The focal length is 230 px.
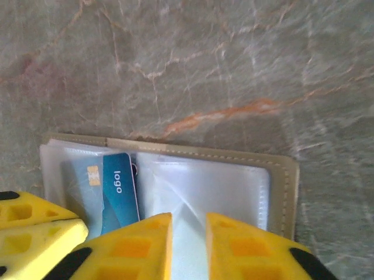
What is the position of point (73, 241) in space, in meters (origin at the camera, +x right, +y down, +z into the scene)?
(-0.061, 0.054, 0.119)

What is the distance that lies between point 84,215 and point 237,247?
10.0 cm

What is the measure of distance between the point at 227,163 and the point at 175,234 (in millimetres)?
43

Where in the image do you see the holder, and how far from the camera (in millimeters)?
(281,175), 88 millimeters

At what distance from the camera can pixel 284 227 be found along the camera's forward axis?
88 millimetres

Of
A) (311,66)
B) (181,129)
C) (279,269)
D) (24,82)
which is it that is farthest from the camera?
(24,82)

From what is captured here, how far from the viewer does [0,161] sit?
0.685ft

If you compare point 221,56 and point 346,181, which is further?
point 221,56

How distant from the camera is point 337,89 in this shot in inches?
3.05

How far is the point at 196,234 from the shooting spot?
0.337 ft

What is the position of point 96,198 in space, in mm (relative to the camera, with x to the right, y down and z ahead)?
(-52, 34, 127)

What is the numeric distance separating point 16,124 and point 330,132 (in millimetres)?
225

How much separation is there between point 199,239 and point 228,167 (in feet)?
0.116

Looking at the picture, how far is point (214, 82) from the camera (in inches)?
3.95

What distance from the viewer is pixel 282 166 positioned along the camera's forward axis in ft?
0.287

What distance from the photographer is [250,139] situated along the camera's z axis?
3.68 inches

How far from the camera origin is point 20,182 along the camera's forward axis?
0.191 metres

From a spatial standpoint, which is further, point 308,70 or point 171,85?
point 171,85
